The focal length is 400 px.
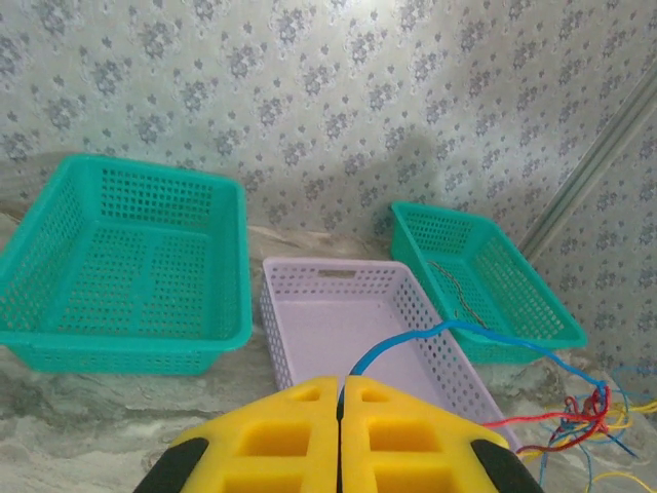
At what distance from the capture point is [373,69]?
643 mm

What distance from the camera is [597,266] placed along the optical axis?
878mm

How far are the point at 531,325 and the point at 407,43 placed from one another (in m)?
0.533

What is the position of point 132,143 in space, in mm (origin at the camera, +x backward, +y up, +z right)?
(-620, 161, -311)

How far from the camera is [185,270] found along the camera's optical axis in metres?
0.625

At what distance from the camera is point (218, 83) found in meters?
0.596

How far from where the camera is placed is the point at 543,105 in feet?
2.538

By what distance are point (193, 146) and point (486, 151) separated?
55.9 centimetres

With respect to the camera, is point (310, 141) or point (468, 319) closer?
point (310, 141)

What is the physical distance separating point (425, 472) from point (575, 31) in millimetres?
854

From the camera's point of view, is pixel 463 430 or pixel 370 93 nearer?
pixel 463 430

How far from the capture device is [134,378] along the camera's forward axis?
473 mm

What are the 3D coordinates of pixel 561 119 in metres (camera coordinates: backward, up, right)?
(-0.807, 0.258, 0.460)

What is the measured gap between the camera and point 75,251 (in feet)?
1.899

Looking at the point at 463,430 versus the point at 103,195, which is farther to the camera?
the point at 103,195

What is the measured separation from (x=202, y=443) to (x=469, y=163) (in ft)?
2.747

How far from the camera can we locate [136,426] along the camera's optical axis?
43.2 centimetres

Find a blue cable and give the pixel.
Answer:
(411, 337)
